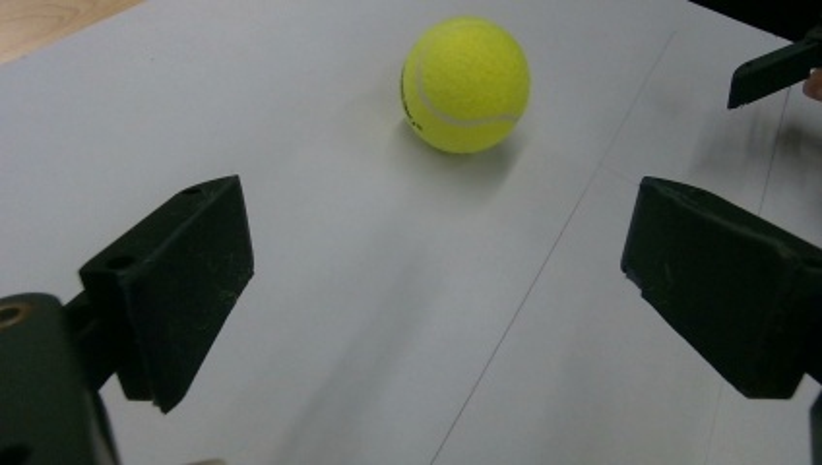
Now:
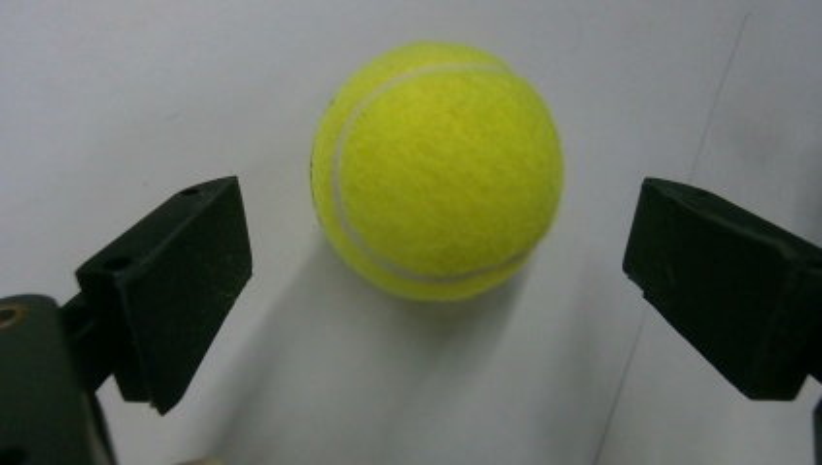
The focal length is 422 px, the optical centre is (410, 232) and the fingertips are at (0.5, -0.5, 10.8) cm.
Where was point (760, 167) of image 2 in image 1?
[671, 118]
